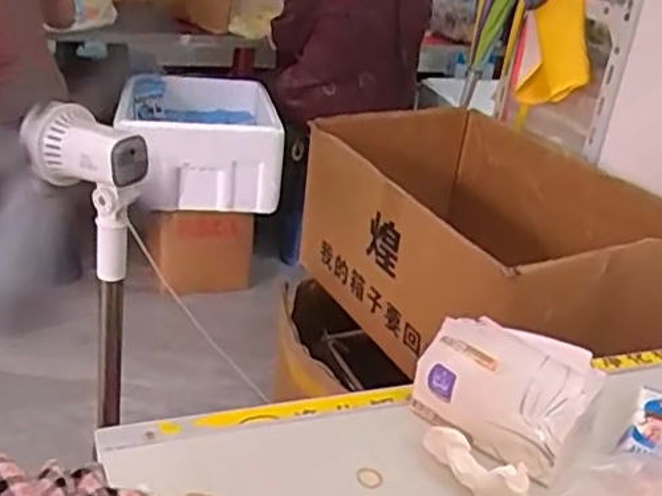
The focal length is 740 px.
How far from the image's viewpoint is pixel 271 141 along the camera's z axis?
1.747m

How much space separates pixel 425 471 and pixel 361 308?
0.575 metres

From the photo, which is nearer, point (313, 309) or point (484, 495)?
point (484, 495)

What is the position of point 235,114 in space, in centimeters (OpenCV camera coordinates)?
(-27.3, -38.0, 209.6)

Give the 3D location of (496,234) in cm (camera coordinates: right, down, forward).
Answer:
(29.3, -2.5, 131.5)

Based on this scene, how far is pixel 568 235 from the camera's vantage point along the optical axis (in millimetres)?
1212

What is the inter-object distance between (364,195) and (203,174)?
2.475 feet

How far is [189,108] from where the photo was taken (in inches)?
78.43

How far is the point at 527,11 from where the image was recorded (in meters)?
1.259

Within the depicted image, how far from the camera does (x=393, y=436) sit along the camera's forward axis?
589mm

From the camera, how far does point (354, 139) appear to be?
4.096 ft

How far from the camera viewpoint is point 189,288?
78.38 inches

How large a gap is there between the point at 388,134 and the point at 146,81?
85.4 cm

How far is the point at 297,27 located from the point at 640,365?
139.6 cm

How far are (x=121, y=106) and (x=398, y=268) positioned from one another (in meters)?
0.962

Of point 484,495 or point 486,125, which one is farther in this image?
point 486,125

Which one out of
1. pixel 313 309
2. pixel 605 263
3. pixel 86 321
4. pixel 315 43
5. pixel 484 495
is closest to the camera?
pixel 484 495

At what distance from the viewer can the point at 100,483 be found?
1.057ft

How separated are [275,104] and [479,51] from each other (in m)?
0.730

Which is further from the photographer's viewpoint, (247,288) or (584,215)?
(247,288)

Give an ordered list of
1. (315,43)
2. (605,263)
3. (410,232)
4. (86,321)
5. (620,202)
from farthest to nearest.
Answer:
(315,43) > (86,321) > (620,202) > (410,232) > (605,263)

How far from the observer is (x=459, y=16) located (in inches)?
93.54

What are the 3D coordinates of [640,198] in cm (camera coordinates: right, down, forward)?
(44.4, -7.2, 107.5)
